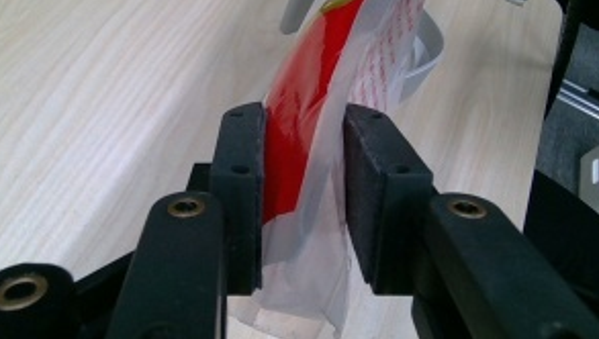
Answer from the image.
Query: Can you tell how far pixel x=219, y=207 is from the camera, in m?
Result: 0.077 meters
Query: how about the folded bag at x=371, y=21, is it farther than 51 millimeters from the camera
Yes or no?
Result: yes
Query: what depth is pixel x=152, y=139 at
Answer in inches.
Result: 12.4 inches
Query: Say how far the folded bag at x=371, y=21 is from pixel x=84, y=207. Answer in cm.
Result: 24.8 centimeters
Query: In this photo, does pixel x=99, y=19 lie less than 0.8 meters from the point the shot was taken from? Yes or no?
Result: yes
